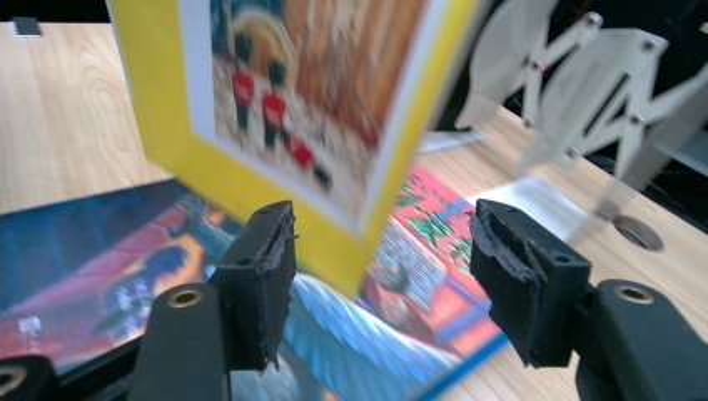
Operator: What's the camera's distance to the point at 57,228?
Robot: About 6.8 inches from the camera.
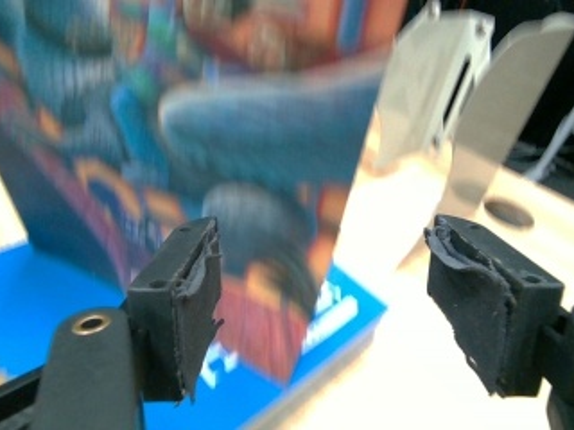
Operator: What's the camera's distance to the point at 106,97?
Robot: About 5.8 inches from the camera.
